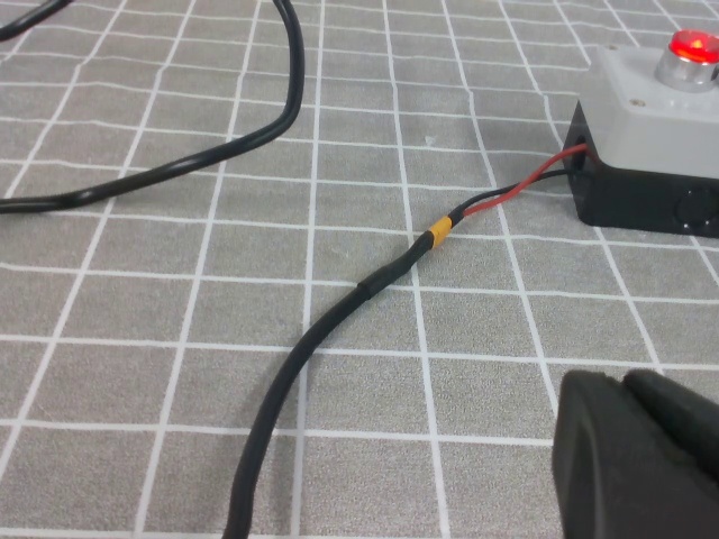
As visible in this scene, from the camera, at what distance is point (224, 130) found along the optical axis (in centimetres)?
39.0

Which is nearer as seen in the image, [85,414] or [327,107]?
[85,414]

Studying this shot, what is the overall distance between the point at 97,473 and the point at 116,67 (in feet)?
0.968

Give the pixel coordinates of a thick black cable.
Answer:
(170,170)

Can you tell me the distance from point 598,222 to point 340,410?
0.582 ft

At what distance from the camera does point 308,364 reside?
27.0cm

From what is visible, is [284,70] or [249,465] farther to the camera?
[284,70]

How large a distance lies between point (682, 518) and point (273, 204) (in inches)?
11.23

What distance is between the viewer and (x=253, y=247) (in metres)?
0.318

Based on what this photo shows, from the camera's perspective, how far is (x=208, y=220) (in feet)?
1.083

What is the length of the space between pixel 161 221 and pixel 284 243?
6.1 centimetres

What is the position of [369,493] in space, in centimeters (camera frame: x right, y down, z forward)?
(0.6, 7.3, 23.1)

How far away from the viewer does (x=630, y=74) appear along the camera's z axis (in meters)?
0.329

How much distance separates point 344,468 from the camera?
23.7cm

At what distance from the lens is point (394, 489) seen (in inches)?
9.16

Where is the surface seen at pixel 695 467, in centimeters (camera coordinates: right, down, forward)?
(4.3, 2.4, 8.7)

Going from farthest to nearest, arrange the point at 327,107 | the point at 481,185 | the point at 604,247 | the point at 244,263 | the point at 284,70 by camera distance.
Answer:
the point at 284,70 > the point at 327,107 > the point at 481,185 > the point at 604,247 > the point at 244,263

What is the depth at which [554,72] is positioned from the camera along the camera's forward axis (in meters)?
0.472
